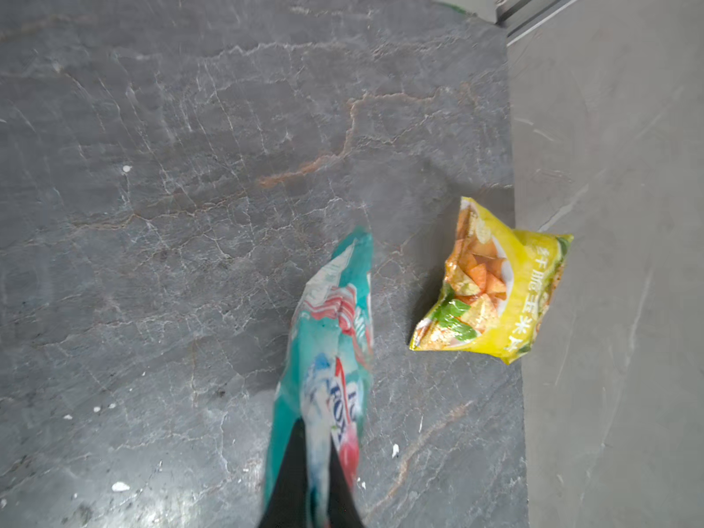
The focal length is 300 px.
[request] depth check: the yellow chip bag at pixel (499, 293) vs the point at (511, 41), which is farther
Return JSON.
[reply] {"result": "point at (511, 41)"}
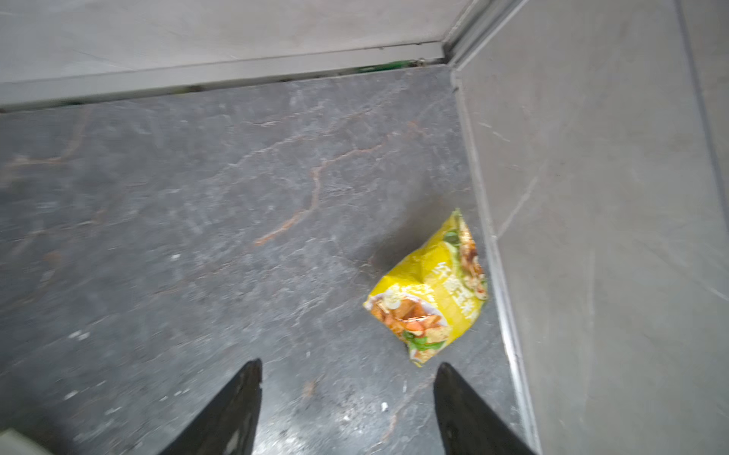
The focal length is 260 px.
[request] depth check: the yellow chip bag at pixel (430, 291) vs the point at (379, 218), which is farther
Return JSON.
[reply] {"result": "point at (379, 218)"}
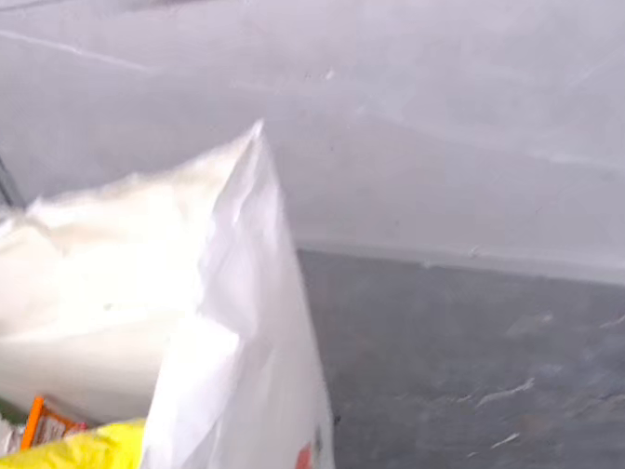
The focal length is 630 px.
[request] depth check: the point at (607, 242) vs the point at (462, 433), which is farther
Return JSON.
[reply] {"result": "point at (607, 242)"}
